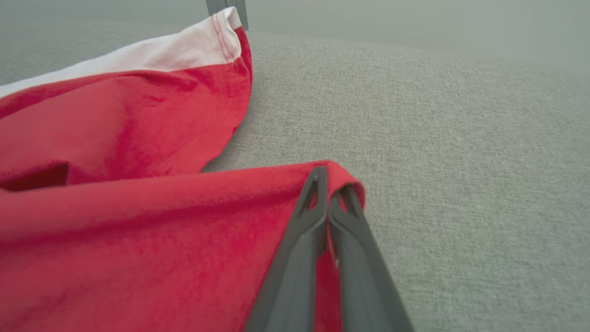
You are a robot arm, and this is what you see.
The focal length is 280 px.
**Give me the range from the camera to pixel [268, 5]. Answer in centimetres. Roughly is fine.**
52

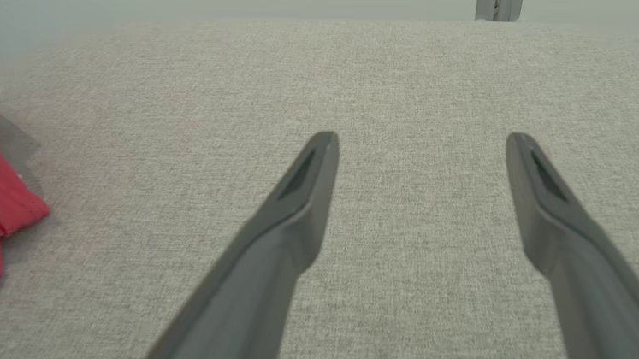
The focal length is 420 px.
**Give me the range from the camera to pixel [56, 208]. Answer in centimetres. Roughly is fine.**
25

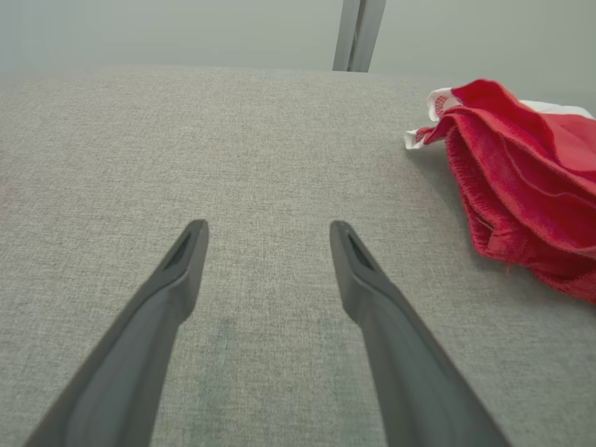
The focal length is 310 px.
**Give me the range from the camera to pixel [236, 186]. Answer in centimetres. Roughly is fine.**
19

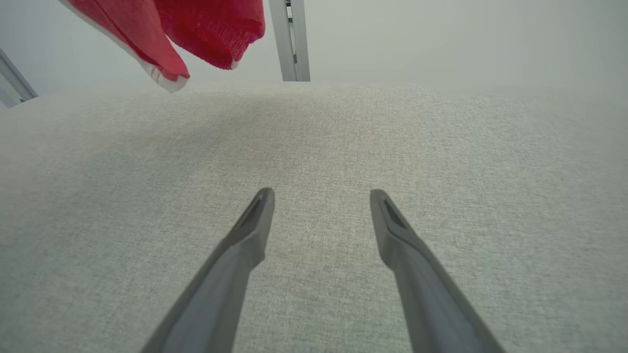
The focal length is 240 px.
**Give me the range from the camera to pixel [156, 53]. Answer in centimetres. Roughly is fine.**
13

